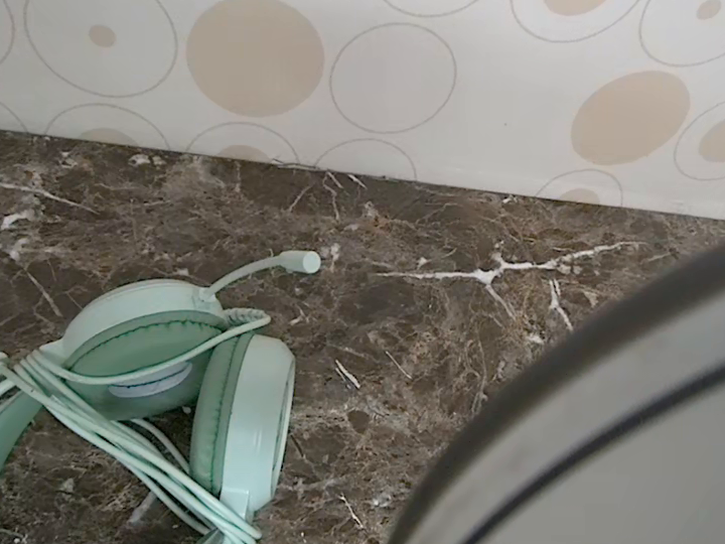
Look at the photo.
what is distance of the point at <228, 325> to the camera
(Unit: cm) About 41.8 cm.
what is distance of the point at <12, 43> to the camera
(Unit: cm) About 50.1 cm.
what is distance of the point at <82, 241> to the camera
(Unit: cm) About 51.6 cm.
